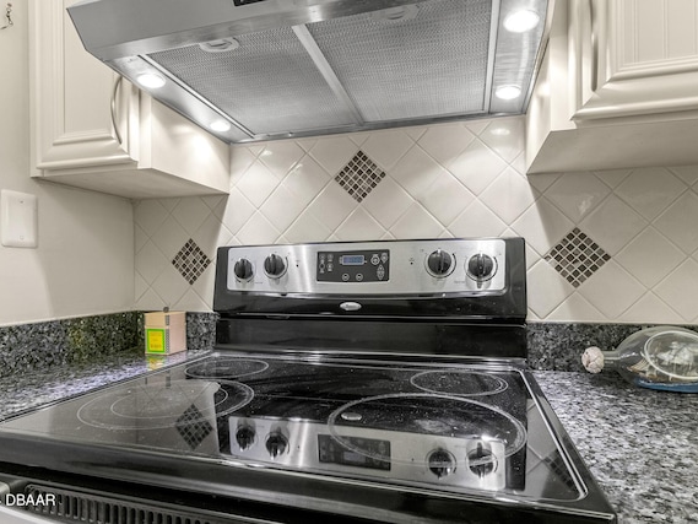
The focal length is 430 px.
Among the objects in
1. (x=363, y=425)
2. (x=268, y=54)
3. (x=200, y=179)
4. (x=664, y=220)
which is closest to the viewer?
(x=363, y=425)

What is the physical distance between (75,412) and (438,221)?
915 mm

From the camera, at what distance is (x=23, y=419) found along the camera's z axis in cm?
69

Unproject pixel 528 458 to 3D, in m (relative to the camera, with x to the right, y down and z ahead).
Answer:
(0.22, 0.24, 0.53)

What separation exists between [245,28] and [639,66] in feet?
2.16

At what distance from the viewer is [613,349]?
1.03 m

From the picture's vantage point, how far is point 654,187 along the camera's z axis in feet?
3.38

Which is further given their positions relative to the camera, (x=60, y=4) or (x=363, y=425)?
(x=60, y=4)

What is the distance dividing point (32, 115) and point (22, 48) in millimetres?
178

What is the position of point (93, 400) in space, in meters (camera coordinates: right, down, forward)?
(-0.47, 0.26, 0.80)

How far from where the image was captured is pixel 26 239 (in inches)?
43.2

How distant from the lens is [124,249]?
142 centimetres

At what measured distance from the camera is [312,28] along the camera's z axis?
77 centimetres

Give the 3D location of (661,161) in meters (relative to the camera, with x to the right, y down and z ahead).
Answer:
(0.71, -0.23, 0.98)

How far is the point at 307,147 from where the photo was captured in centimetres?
129

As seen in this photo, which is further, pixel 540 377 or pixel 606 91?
pixel 540 377

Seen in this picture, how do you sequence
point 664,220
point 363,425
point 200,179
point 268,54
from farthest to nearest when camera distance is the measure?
point 200,179 > point 664,220 > point 268,54 > point 363,425

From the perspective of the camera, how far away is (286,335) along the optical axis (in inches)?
46.8

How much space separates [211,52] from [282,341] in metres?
0.73

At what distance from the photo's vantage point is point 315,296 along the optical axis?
1153 millimetres

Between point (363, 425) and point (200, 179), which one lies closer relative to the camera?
point (363, 425)

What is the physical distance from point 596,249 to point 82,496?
114 cm

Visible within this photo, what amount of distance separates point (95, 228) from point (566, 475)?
1.36 m
